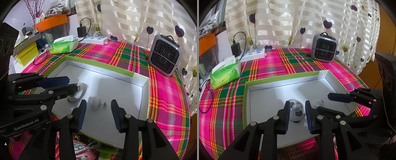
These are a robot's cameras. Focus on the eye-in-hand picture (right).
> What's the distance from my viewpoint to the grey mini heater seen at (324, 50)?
The camera is 29.8 cm from the grey mini heater seen at (324, 50).
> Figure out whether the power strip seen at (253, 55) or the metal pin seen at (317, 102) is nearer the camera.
The metal pin is the nearer one.
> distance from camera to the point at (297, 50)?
About 42.1 cm from the camera.
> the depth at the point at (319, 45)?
Close to 29.2 cm.
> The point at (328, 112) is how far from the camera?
Depth: 11.2 cm.
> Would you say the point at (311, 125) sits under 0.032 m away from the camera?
No.
